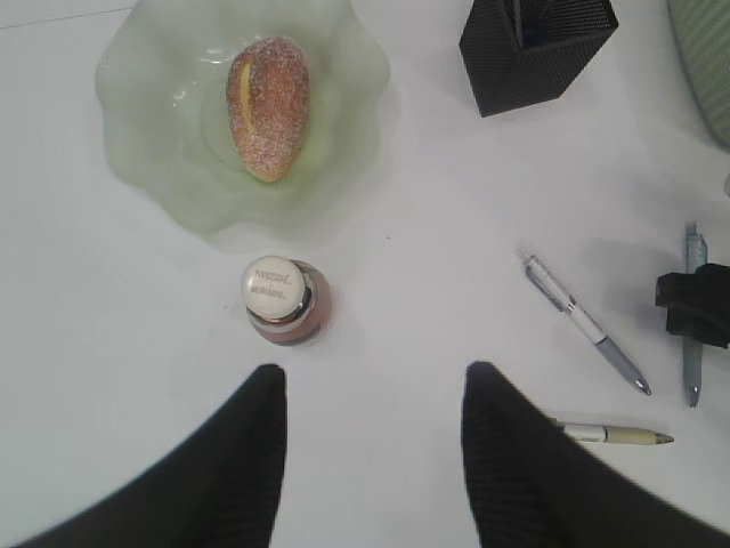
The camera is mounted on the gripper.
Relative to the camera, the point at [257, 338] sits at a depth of 44.6 centimetres.
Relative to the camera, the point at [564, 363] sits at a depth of 45.0 centimetres.
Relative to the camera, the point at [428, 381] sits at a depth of 44.4 centimetres.
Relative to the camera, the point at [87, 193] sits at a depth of 46.4 centimetres.
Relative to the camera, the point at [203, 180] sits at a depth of 45.4 centimetres.
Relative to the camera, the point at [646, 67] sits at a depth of 49.7 centimetres.
